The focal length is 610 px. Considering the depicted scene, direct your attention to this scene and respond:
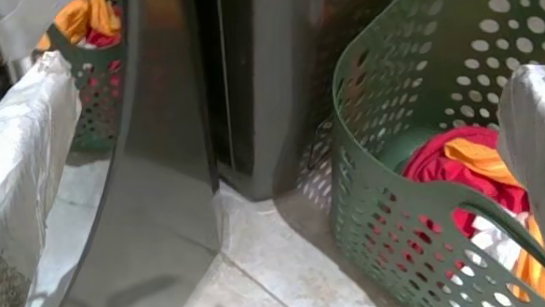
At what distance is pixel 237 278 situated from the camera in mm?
728

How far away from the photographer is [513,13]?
560 millimetres

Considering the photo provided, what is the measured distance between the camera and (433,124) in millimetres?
721

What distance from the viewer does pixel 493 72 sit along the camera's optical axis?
0.620 m

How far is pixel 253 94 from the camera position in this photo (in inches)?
20.28

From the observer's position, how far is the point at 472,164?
61.9 cm

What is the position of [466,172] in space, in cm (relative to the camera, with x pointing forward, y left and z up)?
(61.6, -19.1, -1.6)

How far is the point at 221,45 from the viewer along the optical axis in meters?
0.459

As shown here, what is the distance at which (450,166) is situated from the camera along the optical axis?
2.062 ft

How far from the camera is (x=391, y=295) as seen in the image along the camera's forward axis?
72.0 centimetres
